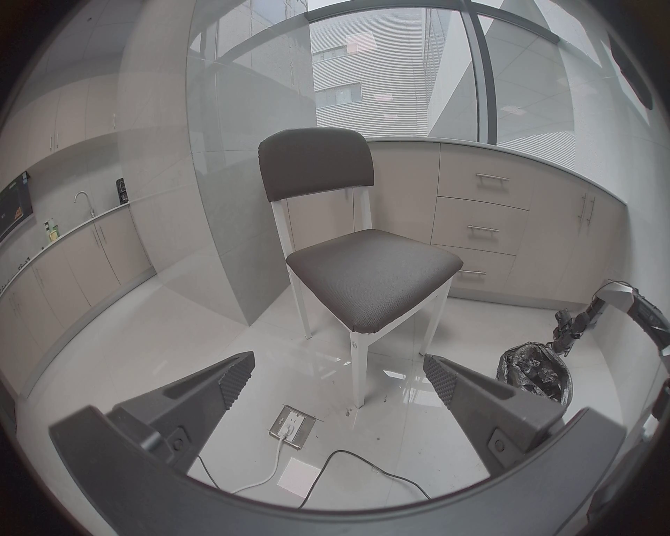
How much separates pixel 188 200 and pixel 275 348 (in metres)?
0.71

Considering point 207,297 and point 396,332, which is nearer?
point 396,332

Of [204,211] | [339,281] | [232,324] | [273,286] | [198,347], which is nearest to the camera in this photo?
[339,281]

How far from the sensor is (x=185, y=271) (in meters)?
0.85

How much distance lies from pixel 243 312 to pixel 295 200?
63.6 cm

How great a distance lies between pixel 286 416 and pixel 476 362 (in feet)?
2.48

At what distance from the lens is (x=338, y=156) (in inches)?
20.20

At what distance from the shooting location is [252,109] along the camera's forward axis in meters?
0.62

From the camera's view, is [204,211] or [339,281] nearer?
[339,281]

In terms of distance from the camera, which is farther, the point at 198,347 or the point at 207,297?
the point at 207,297

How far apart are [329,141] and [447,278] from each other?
51.0 centimetres

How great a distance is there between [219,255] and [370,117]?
141.1 centimetres

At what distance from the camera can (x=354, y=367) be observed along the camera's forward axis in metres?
0.38

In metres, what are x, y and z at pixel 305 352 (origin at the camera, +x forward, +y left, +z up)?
(0.710, 0.127, -0.359)

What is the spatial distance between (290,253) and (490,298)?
109.9 centimetres

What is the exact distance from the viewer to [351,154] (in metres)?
0.53

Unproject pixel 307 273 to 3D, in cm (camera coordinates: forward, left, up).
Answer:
(42.4, 6.6, -1.4)

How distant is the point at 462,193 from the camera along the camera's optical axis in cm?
62.7

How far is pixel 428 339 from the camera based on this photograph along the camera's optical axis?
1.965 feet

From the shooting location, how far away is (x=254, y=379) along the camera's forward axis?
59.8 cm

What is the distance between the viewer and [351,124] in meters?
1.20

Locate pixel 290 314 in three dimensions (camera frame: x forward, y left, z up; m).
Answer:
(0.916, 0.239, -0.247)

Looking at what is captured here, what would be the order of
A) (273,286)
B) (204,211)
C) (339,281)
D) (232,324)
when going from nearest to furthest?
(339,281), (204,211), (232,324), (273,286)
